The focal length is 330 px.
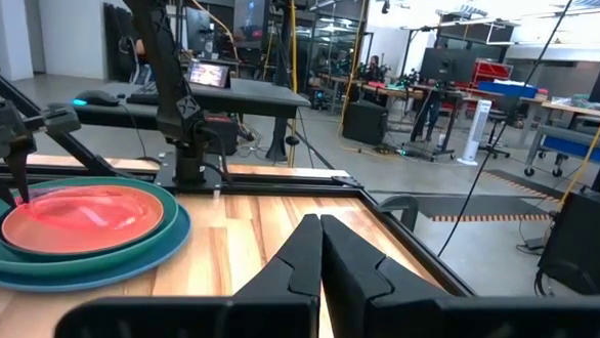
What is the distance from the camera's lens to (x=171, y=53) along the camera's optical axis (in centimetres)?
53.6

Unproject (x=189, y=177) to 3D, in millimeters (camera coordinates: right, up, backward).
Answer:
(-213, -17, -636)

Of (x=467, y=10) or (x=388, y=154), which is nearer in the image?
(x=388, y=154)

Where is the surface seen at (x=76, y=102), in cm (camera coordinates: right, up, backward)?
(-64.5, 19.1, -93.4)

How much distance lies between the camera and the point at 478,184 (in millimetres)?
3643

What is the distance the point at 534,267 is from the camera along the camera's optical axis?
6.998 ft

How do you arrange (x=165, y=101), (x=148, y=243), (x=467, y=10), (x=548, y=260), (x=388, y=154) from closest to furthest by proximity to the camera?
1. (x=148, y=243)
2. (x=165, y=101)
3. (x=548, y=260)
4. (x=388, y=154)
5. (x=467, y=10)

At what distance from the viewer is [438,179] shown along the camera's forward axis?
11.726 ft

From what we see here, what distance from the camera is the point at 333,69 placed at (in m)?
5.096

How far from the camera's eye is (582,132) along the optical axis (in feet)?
11.405

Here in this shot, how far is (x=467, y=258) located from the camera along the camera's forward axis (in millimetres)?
2144

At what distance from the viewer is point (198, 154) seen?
621mm

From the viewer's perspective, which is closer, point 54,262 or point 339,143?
point 54,262

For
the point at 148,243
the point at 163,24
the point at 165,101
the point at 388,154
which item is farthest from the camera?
the point at 388,154

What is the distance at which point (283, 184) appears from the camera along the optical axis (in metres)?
0.712

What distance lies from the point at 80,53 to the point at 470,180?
5.604 metres

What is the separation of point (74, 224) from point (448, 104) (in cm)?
482.5

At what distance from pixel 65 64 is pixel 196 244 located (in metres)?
5.771

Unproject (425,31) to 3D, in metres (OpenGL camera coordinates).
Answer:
(1.801, 1.979, -4.782)

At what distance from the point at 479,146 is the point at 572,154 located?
1.082 meters

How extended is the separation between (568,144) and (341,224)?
4.557 m
